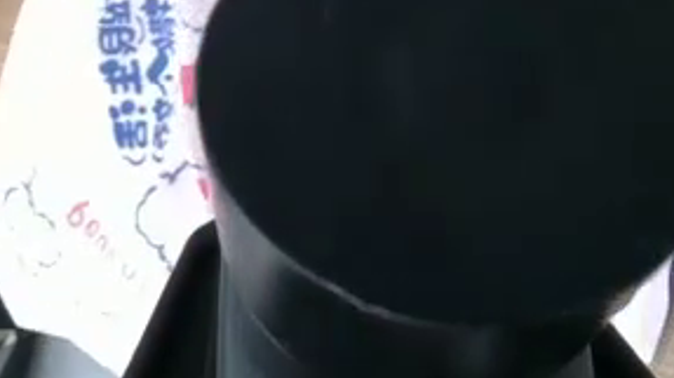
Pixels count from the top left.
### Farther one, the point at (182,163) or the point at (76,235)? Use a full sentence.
Between the point at (182,163) and the point at (76,235), the object deeper in the scene is the point at (182,163).

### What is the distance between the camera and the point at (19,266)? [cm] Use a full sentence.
The distance from the camera to the point at (19,266) comes out to 38.5 centimetres.

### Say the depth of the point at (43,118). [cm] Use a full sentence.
Relative to the camera, the point at (43,118) sits at a depth of 42.2 centimetres.

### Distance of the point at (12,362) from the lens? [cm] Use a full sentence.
The z-distance from the camera to the point at (12,362) is 167.4 centimetres.

